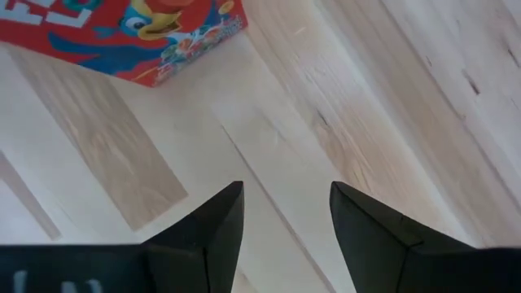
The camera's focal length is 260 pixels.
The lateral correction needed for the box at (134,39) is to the left.
